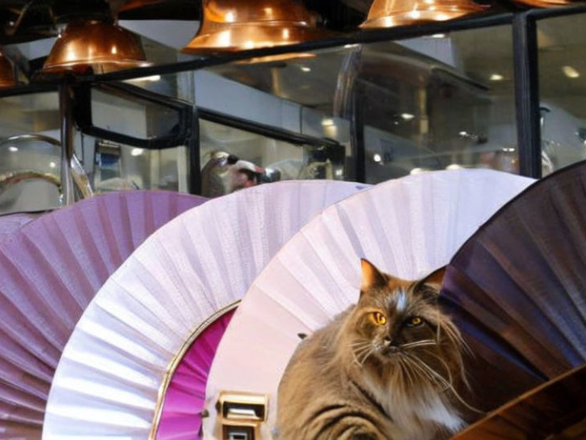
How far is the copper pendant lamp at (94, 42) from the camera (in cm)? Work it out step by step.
Opposite edges: (43, 64), (147, 62)
Physical size ~ 20.3 cm
Size in pixels = sqrt((147 - 43)**2 + (64 - 62)**2) = 104 px
Focal length ~ 2370 px
Depth = focal length * physical size / size in pixels = 2370 * 20.3 / 104 = 462.6 cm
